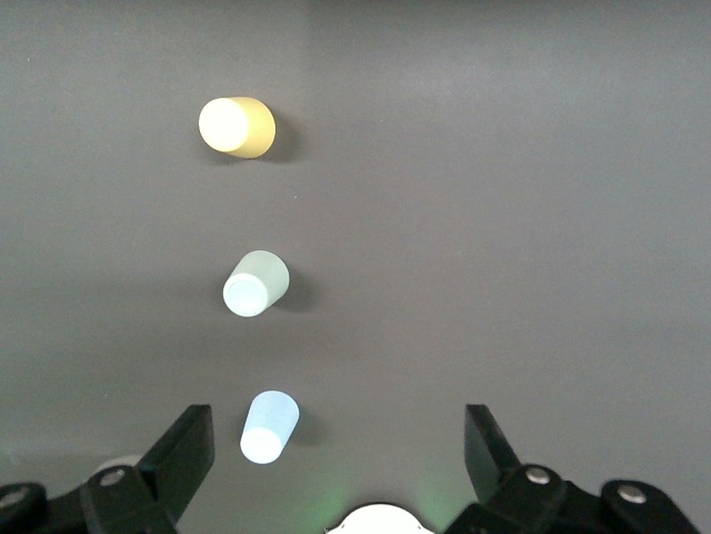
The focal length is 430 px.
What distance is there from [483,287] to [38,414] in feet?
2.361

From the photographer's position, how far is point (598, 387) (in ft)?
2.085

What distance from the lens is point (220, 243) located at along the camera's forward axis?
0.595 meters

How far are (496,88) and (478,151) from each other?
0.078 m

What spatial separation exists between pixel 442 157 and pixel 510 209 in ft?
0.376

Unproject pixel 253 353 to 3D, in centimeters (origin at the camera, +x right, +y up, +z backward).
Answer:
(-15.6, -12.6, -63.9)

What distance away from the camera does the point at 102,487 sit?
10.3cm

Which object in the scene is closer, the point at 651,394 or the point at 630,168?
the point at 630,168

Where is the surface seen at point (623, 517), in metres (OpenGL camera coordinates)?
(0.056, -0.052, -0.089)

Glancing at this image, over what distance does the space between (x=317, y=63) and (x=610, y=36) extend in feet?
1.159

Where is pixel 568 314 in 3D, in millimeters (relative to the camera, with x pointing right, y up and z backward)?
(297, -65, -606)

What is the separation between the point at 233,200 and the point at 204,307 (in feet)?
0.536

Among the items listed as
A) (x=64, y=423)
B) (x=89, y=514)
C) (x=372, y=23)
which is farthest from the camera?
(x=64, y=423)

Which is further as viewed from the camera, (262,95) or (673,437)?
(673,437)

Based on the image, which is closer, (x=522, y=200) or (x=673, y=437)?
(x=522, y=200)

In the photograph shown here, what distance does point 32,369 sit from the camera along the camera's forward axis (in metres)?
0.657

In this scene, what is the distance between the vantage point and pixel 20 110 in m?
0.555

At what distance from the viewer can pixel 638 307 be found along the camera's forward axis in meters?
0.600

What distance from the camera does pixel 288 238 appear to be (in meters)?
0.590

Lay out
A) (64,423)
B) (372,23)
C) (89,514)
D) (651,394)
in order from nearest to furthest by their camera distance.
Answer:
(89,514), (372,23), (651,394), (64,423)

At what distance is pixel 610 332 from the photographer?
611 mm

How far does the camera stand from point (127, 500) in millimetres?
99

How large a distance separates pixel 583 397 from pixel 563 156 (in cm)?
35.8
